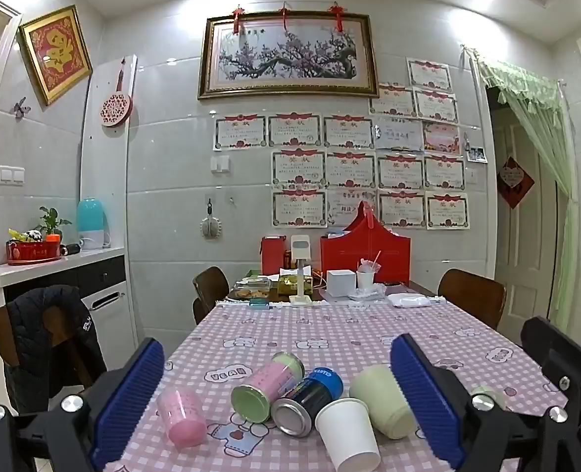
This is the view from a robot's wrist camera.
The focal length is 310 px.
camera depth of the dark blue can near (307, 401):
357mm
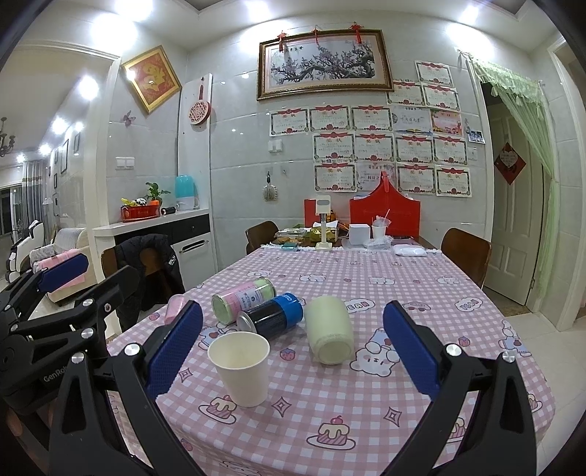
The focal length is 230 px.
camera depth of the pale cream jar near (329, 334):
295mm
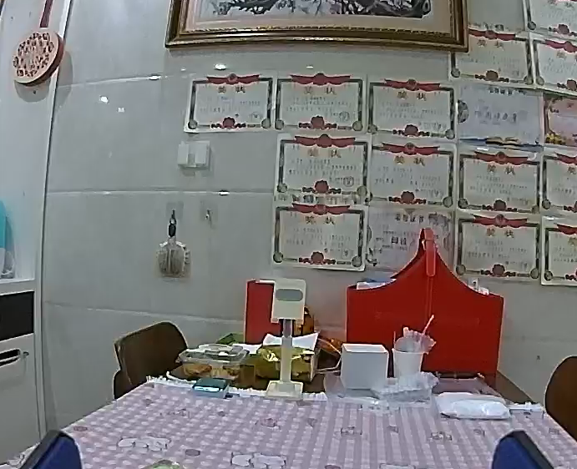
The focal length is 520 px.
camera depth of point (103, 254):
1621mm
